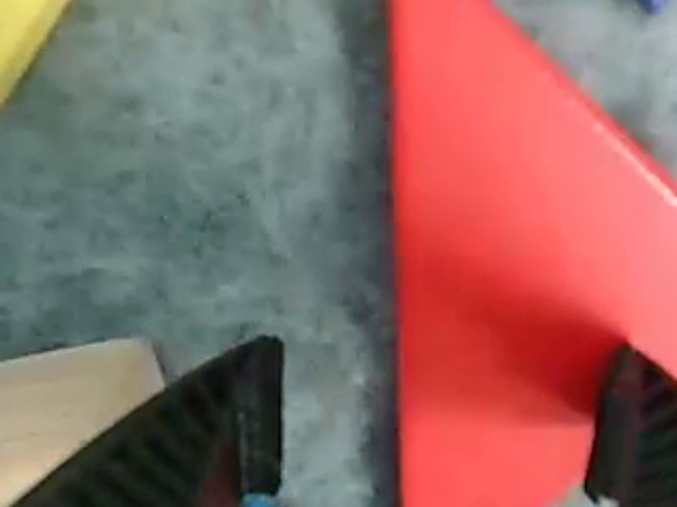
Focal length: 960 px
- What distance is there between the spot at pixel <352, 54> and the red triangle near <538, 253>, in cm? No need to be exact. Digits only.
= 3
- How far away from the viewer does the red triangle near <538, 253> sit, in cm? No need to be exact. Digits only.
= 12
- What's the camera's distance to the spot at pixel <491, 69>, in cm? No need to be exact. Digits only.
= 11
